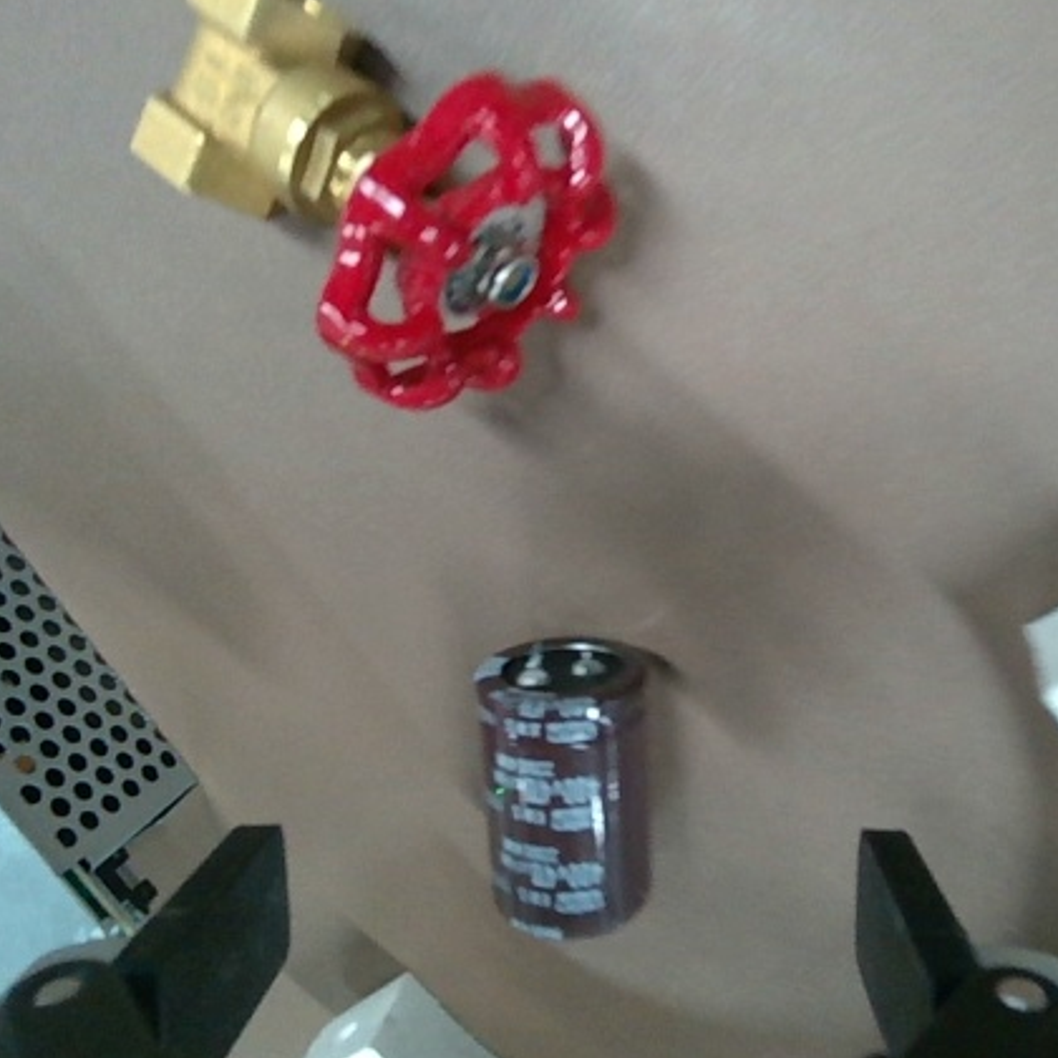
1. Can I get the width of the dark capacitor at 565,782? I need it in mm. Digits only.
27
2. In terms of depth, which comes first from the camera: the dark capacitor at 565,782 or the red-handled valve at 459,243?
red-handled valve
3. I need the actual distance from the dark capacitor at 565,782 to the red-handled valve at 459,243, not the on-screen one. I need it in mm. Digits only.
88
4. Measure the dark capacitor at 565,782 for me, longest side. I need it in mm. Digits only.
52
